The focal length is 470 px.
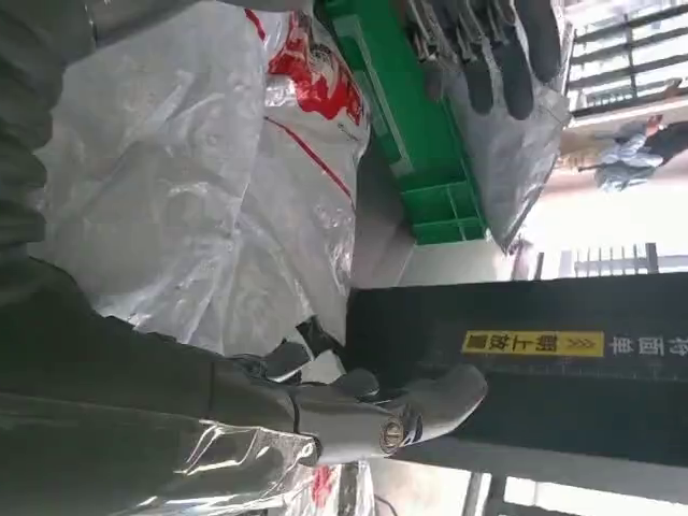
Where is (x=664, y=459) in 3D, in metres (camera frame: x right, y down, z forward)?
(0.157, 0.099, 0.218)

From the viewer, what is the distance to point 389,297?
1.371ft

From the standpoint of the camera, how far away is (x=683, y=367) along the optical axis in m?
0.249

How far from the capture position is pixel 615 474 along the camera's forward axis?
23.3 cm

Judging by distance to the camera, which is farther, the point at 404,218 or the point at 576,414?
the point at 404,218

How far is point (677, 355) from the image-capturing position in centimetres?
25.7

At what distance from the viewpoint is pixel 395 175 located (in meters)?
0.530

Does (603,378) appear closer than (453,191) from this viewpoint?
Yes

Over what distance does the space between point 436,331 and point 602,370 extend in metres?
0.121

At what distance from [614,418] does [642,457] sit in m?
0.024

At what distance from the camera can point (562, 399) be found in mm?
266

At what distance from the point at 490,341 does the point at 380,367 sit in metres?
0.085

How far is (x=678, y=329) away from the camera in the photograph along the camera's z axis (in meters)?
0.269

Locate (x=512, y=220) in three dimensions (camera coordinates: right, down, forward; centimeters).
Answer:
(18.9, -4.2, 51.5)

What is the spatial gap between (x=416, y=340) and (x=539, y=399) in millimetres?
108

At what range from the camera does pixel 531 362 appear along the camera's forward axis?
29.7cm

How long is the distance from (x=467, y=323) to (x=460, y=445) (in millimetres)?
100

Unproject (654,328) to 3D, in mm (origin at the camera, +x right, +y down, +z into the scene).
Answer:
(191, 43, 276)

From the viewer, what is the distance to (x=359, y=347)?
383mm

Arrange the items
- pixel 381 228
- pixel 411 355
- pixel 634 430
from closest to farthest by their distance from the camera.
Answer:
pixel 634 430, pixel 411 355, pixel 381 228

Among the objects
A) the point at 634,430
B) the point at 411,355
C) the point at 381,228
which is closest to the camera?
the point at 634,430

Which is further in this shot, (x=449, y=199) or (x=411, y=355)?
(x=449, y=199)

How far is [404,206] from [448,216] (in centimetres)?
5.3
